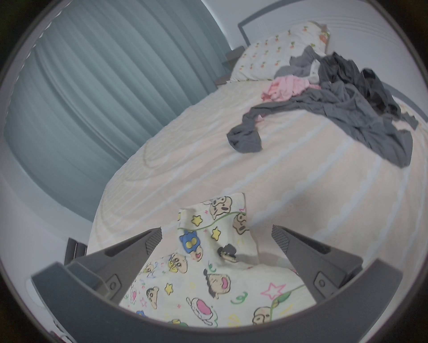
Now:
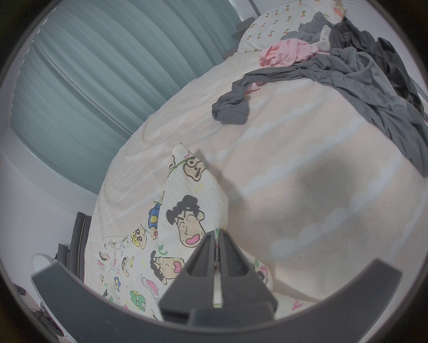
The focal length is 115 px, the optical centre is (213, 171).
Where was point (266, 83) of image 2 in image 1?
[268, 115]
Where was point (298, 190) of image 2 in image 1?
[315, 199]
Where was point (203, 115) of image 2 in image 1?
[215, 144]
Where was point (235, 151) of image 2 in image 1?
[260, 176]
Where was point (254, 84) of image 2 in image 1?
[259, 116]
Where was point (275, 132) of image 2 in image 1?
[288, 158]
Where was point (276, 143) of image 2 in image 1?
[291, 167]
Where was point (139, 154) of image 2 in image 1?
[145, 180]
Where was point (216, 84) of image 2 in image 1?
[219, 113]
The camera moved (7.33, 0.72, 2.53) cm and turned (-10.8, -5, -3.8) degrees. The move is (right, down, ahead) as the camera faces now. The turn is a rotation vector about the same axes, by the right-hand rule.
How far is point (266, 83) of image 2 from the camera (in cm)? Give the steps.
Match in image 1: (268, 115)
Lens distortion: too large to triangulate
Depth ≈ 22.8 cm
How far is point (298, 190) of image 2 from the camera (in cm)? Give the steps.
Match in image 1: (315, 199)
Lens distortion: too large to triangulate
Depth ≈ 10.5 cm
